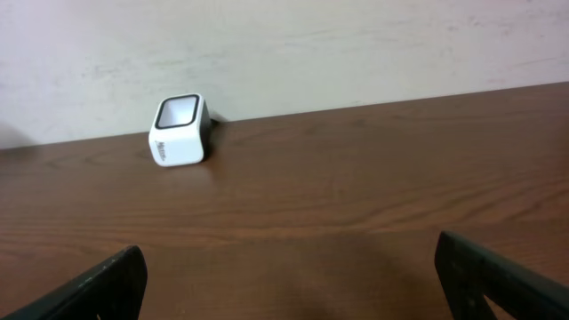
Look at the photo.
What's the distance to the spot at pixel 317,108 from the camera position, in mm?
595 millimetres

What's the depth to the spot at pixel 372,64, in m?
0.543 metres

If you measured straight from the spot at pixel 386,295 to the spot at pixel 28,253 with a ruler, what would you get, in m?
0.426 metres

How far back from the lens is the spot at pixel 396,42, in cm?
51.9 centimetres

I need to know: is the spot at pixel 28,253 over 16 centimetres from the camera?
yes

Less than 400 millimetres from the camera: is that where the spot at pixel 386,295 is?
yes

